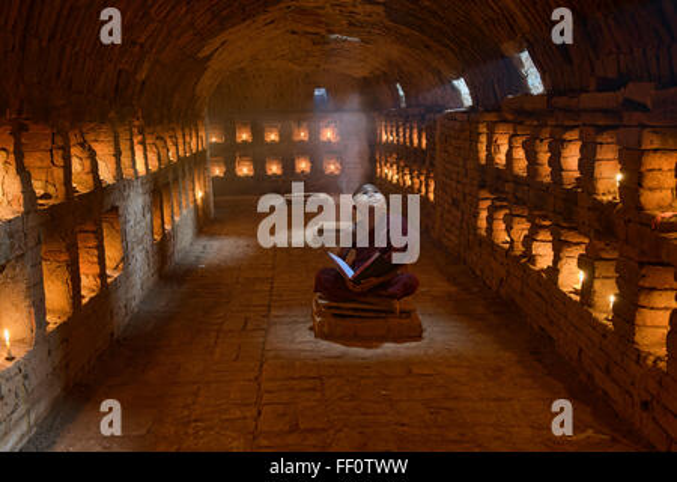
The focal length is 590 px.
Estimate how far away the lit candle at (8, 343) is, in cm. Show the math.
Opposite edges: (6, 328), (9, 361)
True span ≈ 29.3 cm
Span in the image = √((9 − 6)² + (361 − 328)²) = 33 px
Depth = focal length × true span ÷ span in the image = 590 × 29.3 ÷ 33 = 523.8 cm
